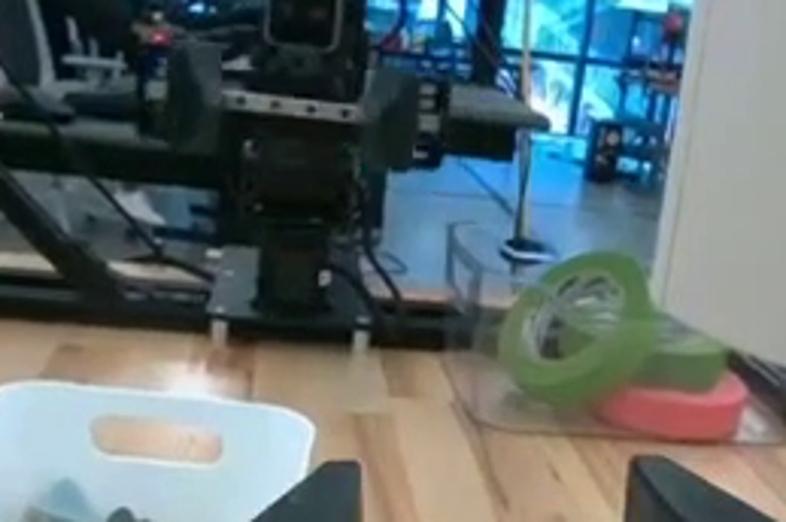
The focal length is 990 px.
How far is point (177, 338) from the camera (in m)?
0.735
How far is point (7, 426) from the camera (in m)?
0.412
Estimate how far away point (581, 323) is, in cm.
69.7
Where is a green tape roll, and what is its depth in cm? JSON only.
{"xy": [593, 289], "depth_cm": 70.7}
